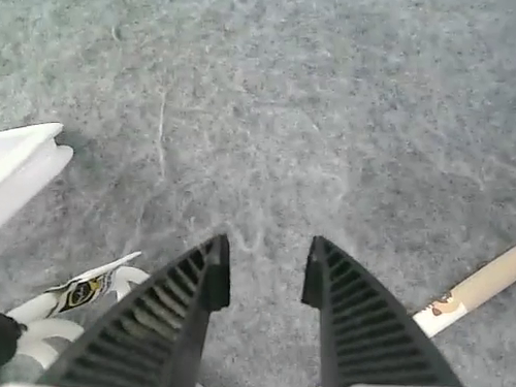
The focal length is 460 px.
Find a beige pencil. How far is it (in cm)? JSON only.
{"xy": [506, 275], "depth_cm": 19.6}
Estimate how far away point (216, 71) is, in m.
0.26
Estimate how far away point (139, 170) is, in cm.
24.9
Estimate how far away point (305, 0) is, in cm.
25.5
